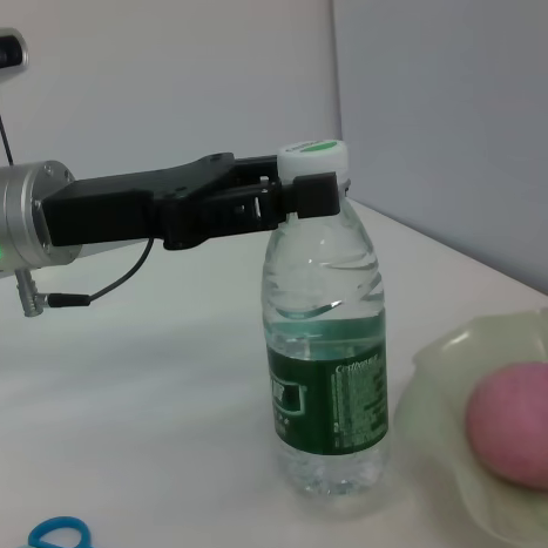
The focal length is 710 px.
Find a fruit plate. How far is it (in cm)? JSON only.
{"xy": [454, 388], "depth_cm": 39.9}
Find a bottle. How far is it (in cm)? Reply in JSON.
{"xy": [324, 352], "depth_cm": 33.0}
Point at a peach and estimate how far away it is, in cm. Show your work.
Position in the image: (509, 423)
Edge pixels: (506, 367), (506, 480)
Apparent span = 480 - 367 = 113 px
Physical span: about 5.7 cm
Distance = focal length * physical span / apparent span = 710 * 5.7 / 113 = 35.8 cm
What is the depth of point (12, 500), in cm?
42.4
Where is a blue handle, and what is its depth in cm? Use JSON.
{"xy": [61, 542], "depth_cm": 38.7}
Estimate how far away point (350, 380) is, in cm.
33.4
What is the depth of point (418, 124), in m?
0.65
